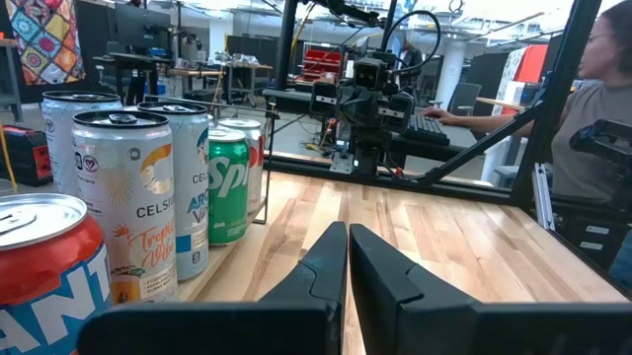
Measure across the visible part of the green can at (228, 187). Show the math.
Real span ≈ 12.6 cm
Edges: (228, 130), (228, 243)
Span in pixels = 243 - 130 = 113 px
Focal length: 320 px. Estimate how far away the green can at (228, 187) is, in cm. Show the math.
Distance = focal length × real span / span in pixels = 320 × 12.6 / 113 = 35.7 cm
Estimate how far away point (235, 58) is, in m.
4.448
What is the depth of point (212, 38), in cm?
456.1
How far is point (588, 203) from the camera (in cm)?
76.4
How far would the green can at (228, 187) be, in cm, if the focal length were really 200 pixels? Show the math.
Distance = focal length × real span / span in pixels = 200 × 12.6 / 113 = 22.3 cm
